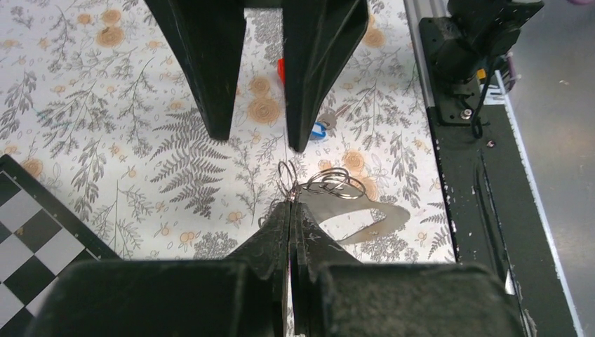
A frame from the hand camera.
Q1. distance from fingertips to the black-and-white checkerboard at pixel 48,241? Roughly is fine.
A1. 323 mm

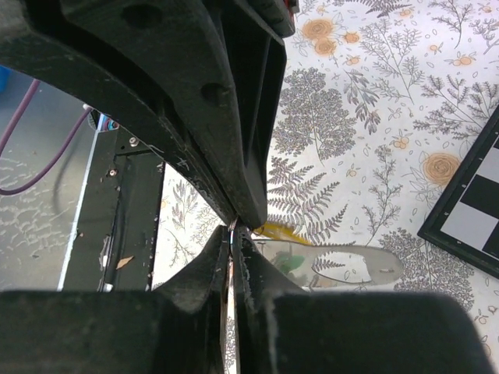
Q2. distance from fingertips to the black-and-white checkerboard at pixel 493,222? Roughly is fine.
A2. 289 mm

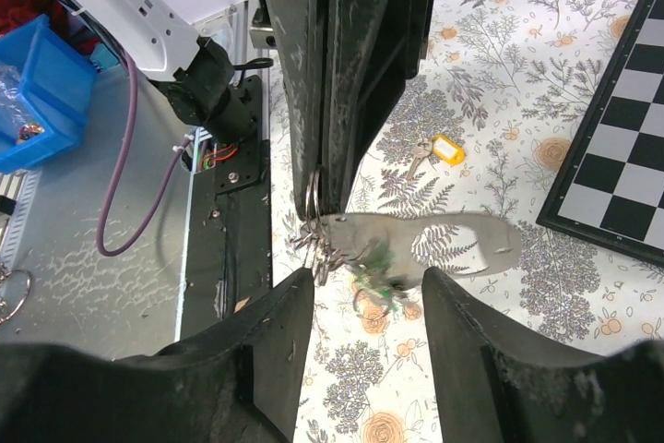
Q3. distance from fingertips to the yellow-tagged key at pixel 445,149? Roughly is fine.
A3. 334 mm

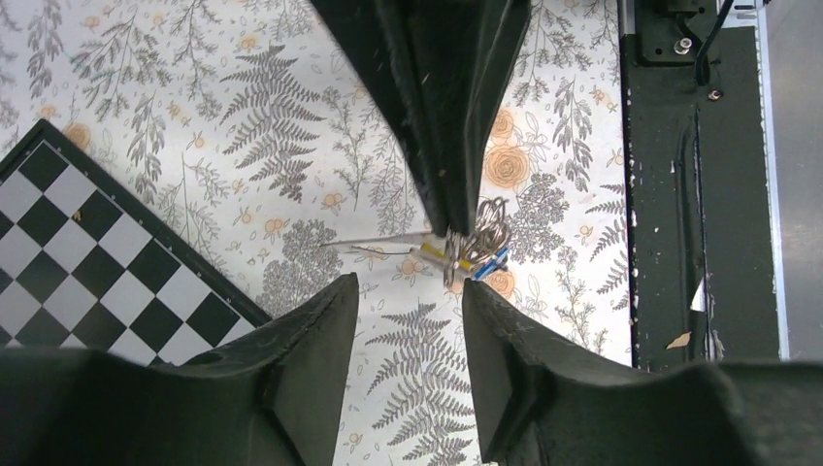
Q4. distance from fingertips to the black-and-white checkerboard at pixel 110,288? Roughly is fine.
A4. 341 mm

